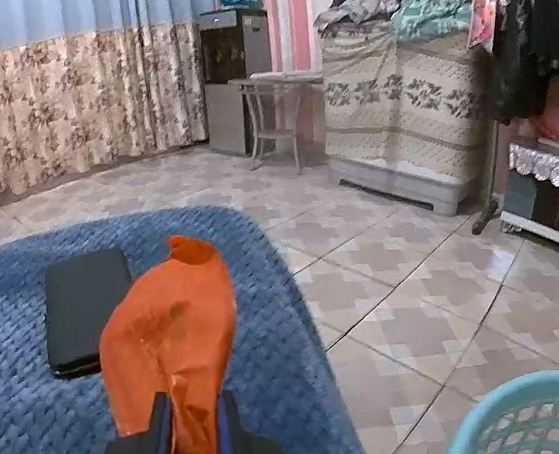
i need the depth for the surface at 405,259
In m, please. Answer in JSON.
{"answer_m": 1.48}
i need the depth for the surface at 410,259
In m, please. Answer in JSON.
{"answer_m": 1.48}
i need the depth for the surface at 382,276
In m, please. Answer in JSON.
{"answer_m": 1.37}
i need the depth for the surface at 395,2
In m, please. Answer in JSON.
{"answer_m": 1.73}
i need the depth for the surface at 172,2
In m, please. Answer in JSON.
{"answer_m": 2.61}
i need the depth for the surface at 364,298
In m, please. Answer in JSON.
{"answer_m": 1.24}
Could you estimate how far the surface at 128,108 is from the camera? In m, please. Answer in JSON.
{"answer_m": 2.63}
